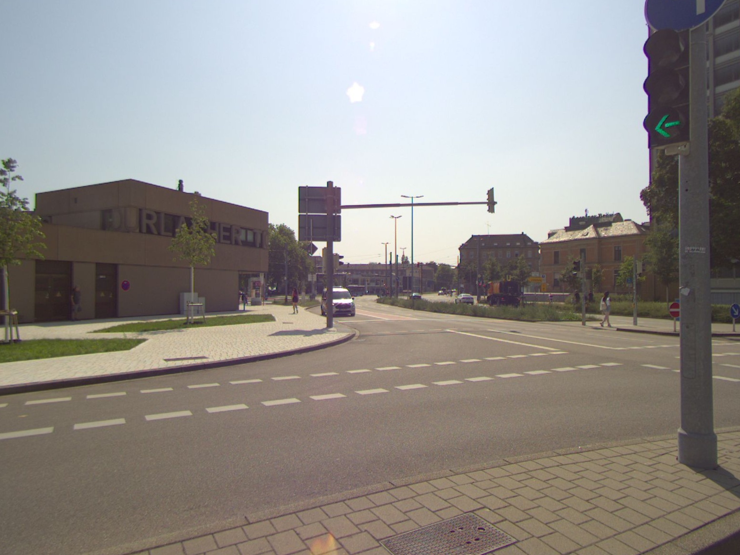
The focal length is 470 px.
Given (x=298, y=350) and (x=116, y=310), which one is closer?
(x=298, y=350)

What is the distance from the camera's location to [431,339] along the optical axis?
525 inches

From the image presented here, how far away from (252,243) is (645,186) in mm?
33246

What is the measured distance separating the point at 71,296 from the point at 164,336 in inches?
427

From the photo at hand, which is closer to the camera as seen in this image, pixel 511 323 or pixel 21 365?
pixel 21 365

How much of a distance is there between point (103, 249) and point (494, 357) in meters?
22.6

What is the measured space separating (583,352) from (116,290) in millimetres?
23703

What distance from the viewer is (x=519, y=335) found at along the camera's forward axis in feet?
47.9

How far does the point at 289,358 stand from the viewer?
10297 mm

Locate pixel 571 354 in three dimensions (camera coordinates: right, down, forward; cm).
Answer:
(433, 159, 1031)

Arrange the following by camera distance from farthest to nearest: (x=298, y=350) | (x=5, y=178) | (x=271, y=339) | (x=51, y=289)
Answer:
(x=51, y=289) > (x=5, y=178) > (x=271, y=339) > (x=298, y=350)

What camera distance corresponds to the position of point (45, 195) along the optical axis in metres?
28.9

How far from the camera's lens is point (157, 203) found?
27.8m

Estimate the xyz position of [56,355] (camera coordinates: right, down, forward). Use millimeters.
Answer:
(-7216, 1717, 10519)

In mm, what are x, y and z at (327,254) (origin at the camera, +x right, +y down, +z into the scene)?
(-1917, -983, 20635)

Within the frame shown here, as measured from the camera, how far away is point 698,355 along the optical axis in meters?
10.5

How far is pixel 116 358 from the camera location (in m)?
9.54

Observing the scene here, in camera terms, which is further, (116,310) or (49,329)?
(116,310)

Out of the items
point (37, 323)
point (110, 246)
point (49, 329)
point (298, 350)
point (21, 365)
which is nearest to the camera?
point (21, 365)

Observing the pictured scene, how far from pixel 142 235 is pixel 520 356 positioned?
78.0ft

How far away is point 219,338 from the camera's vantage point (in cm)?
1385

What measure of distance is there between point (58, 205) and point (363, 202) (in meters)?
20.4

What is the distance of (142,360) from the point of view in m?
9.17
